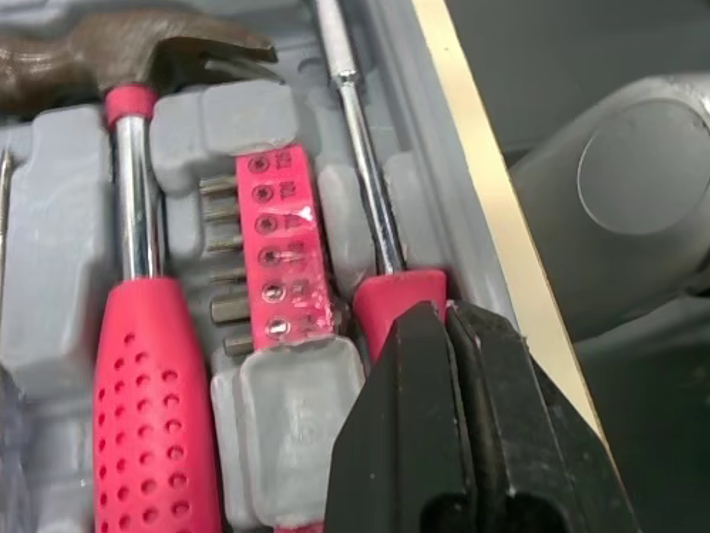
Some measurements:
Question: Find how much deeper the spot at (528, 174) is than the spot at (138, 275) in this image.
1) 13.9 cm
2) 26.9 cm
3) 7.2 cm
Answer: 1

Question: Find how much deeper the long driver located at (382, 218) is than the spot at (457, 324) in this image.
1) 1.9 cm
2) 0.4 cm
3) 4.0 cm
4) 0.9 cm
Answer: 3

Question: Find how much deeper the pink bit holder located at (279, 276) is than the spot at (420, 411) in this image.
1) 5.2 cm
2) 11.0 cm
Answer: 1

Question: Measure how far the long driver located at (382, 218) and the pink bit holder located at (279, 276) are from each other.
1) 1.5 cm
2) 2.6 cm
Answer: 2

